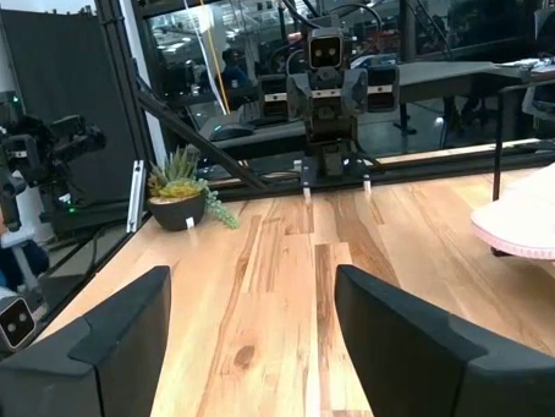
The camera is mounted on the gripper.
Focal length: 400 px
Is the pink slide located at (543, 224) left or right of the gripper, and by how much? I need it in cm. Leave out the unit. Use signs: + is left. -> -28
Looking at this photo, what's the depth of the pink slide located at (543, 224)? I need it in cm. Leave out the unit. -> 36
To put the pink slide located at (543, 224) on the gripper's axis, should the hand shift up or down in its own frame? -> down
